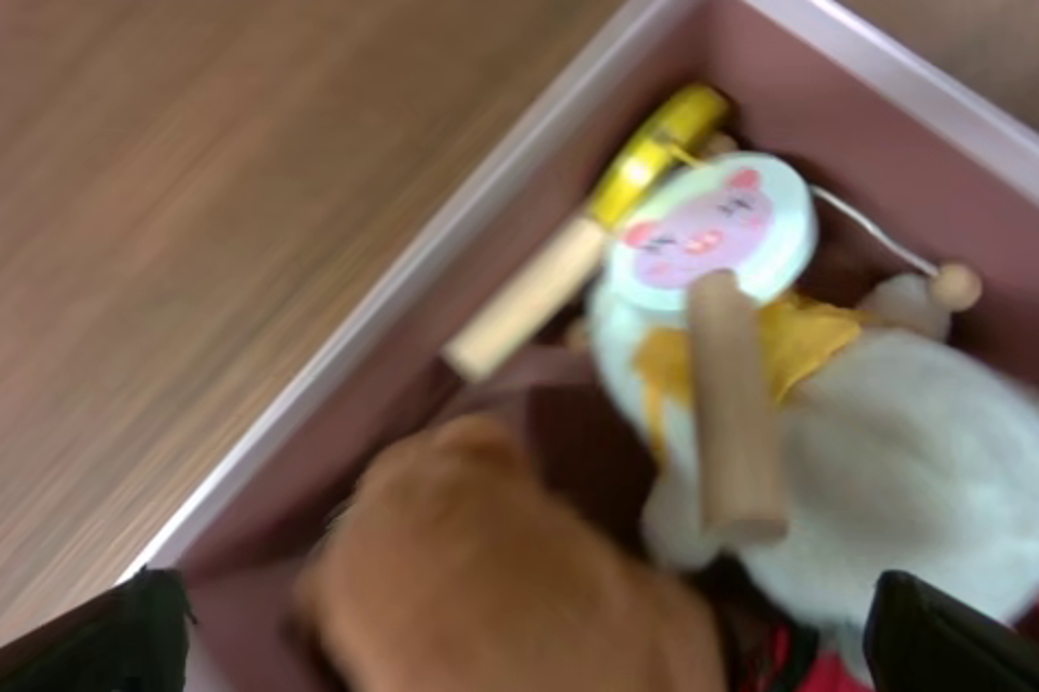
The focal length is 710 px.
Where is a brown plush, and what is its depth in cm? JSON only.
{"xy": [509, 636], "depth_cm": 14.2}
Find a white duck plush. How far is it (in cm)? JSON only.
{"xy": [926, 448], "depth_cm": 13.9}
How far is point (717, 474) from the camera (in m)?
0.141
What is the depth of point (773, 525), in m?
0.138
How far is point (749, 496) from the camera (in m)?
0.137
